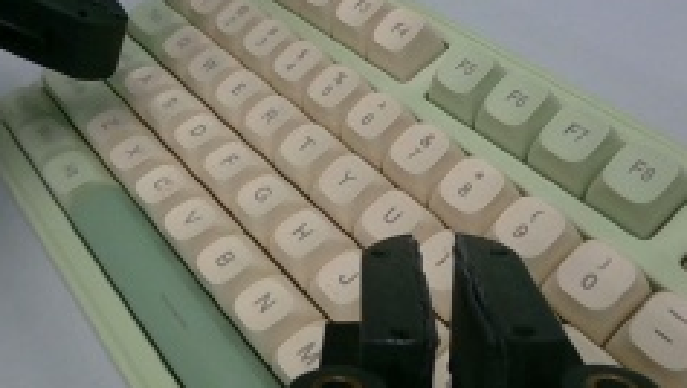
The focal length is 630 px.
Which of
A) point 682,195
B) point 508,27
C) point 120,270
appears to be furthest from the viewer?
point 508,27

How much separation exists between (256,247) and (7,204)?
5.05 inches

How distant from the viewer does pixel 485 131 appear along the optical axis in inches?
6.75

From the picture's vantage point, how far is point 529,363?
0.224 feet

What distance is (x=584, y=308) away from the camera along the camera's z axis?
13.0 centimetres

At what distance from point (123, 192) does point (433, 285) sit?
0.106 metres

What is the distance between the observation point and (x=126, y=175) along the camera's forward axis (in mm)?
197

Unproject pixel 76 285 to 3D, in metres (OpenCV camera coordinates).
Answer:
(-0.076, 0.026, 0.182)

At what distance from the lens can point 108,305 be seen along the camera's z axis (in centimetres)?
17.3

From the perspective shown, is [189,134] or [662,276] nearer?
[662,276]

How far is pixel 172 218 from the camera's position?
179 millimetres

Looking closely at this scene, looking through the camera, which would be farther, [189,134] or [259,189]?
[189,134]

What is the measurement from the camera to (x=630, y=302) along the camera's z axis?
127mm

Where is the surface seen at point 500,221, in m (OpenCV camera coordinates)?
(0.037, 0.007, 0.147)

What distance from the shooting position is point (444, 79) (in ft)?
0.586

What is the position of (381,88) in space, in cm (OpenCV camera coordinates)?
(1.2, -3.2, 19.4)

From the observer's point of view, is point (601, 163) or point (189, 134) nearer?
point (601, 163)

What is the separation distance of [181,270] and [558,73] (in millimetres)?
144

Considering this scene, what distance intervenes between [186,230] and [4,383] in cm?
7.9

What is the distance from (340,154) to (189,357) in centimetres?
6.7

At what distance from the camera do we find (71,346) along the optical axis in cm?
19.6

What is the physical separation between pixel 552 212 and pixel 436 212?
0.030 m

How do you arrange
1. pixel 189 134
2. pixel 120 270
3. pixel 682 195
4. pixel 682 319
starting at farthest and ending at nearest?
pixel 189 134 → pixel 120 270 → pixel 682 195 → pixel 682 319
